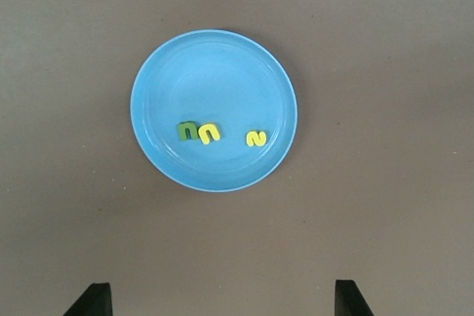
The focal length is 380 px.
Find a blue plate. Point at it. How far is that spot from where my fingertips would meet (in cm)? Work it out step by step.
Where the fingertips would meet: pixel (226, 290), depth ≈ 16.4 cm
Blue plate: pixel (209, 75), depth ≈ 45.1 cm
Forward = object depth - fingertip depth = 45.1 - 16.4 = 28.7 cm
Right of the fingertips ≈ -3.8 cm
Down from the fingertips ≈ -14.8 cm
Distance = √(forward² + right² + down²) = √(28.7² + (-3.8)² + (-14.8)²) = 32.5 cm
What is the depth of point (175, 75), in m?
0.449
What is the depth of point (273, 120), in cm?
46.6
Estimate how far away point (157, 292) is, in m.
0.565
